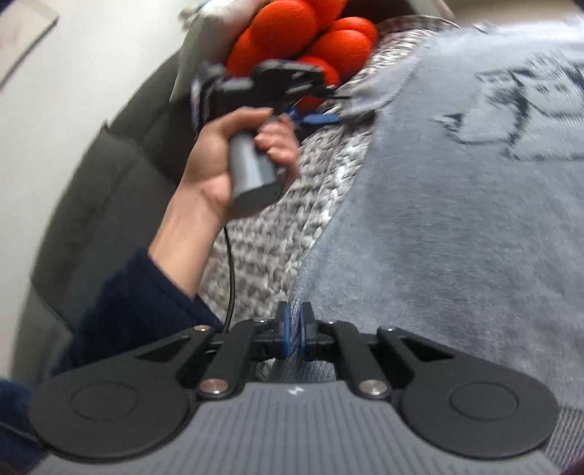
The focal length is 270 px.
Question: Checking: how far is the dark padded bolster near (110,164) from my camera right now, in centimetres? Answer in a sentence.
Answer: Its depth is about 61.9 cm.

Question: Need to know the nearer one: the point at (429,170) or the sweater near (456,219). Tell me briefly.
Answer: Looks like the sweater near (456,219).

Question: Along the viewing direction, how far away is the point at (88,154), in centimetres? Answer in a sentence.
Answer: That's 63.0 cm.

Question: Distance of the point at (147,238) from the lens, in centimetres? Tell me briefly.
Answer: Looks like 63.8 cm.

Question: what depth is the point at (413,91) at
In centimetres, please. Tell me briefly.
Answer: Close to 25.3 cm.

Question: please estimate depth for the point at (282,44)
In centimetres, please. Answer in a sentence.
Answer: The camera is 39.4 cm from the point at (282,44).

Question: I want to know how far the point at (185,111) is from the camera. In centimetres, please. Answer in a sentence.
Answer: It's roughly 66.5 cm from the lens.

